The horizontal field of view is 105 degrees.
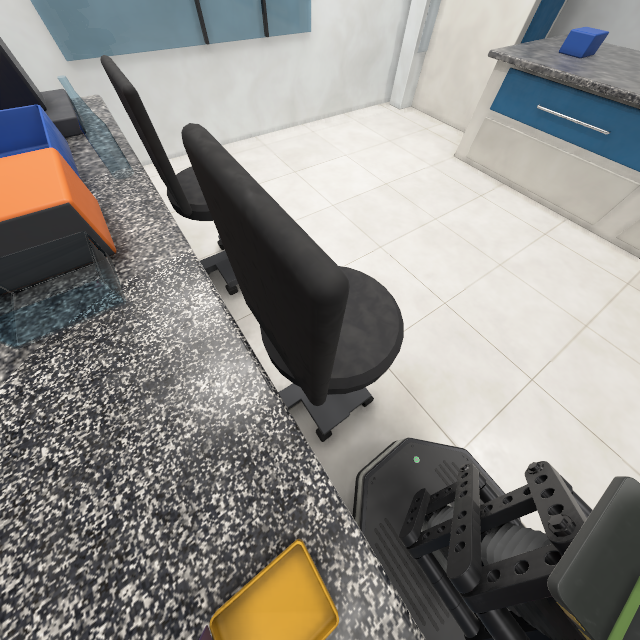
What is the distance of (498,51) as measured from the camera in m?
1.862

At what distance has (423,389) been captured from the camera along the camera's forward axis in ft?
4.152

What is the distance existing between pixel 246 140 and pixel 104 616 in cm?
325.6

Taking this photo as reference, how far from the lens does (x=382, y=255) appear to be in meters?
1.762

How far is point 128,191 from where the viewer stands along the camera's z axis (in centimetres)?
81.0

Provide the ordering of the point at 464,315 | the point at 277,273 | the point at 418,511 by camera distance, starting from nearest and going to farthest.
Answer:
1. the point at 277,273
2. the point at 418,511
3. the point at 464,315

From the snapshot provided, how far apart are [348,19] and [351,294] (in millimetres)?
3291

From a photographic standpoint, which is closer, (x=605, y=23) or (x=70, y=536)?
(x=70, y=536)

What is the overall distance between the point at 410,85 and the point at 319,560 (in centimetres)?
426.4

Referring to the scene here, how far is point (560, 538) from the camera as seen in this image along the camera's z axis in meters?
0.326

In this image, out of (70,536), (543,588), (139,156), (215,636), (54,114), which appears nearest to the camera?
(215,636)

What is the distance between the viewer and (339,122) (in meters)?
2.883

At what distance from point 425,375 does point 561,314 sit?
1039 mm

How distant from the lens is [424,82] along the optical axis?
292.6 cm

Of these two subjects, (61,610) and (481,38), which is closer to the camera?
(61,610)

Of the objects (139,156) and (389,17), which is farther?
(389,17)

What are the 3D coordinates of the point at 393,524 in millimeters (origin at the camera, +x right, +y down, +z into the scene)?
(236, 658, 787)

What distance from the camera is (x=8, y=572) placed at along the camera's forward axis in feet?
1.129

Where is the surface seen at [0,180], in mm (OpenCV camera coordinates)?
(-722, -315, 553)

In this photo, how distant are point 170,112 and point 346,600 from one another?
311.6 centimetres

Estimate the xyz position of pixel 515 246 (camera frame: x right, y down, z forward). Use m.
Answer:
(1.481, -0.557, 1.855)

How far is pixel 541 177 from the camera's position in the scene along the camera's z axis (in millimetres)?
2048

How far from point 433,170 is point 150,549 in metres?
3.030
